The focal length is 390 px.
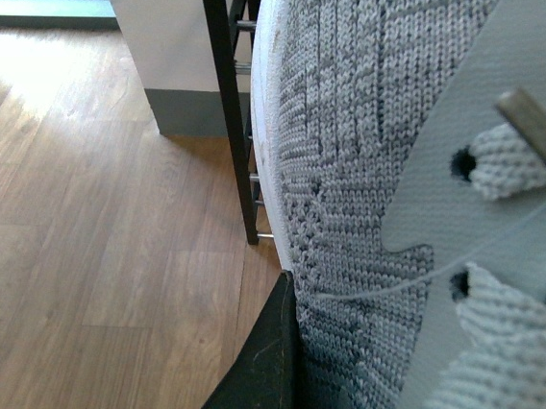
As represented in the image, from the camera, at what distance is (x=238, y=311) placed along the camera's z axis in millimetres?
559

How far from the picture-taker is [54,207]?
67.9 cm

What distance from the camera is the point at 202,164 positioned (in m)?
0.71

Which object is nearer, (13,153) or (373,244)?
(373,244)

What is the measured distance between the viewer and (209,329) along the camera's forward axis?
0.55 meters

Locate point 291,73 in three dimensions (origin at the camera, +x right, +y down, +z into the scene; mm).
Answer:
(4, -28, 83)

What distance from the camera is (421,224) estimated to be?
6.3 centimetres

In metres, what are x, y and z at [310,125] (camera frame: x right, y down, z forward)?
(0.008, -0.016, 0.077)

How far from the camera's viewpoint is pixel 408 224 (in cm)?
6.4

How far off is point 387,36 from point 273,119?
34 mm

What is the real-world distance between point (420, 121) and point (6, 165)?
0.87 meters

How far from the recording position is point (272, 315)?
0.08 metres

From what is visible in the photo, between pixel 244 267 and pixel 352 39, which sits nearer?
pixel 352 39

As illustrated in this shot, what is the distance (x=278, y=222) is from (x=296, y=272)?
14 mm

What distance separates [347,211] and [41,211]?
737mm

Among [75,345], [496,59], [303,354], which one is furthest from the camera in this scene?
[75,345]

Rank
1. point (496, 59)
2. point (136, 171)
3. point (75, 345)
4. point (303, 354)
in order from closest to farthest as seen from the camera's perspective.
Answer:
point (496, 59) < point (303, 354) < point (75, 345) < point (136, 171)

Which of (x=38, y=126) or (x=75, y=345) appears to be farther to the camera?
(x=38, y=126)

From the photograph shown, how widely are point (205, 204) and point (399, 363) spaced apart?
2.012ft

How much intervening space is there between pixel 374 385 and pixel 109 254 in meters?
0.62

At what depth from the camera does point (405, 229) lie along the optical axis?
65mm

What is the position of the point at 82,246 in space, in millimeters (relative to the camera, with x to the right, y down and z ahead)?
(-314, 69, 631)

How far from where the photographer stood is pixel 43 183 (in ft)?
2.33
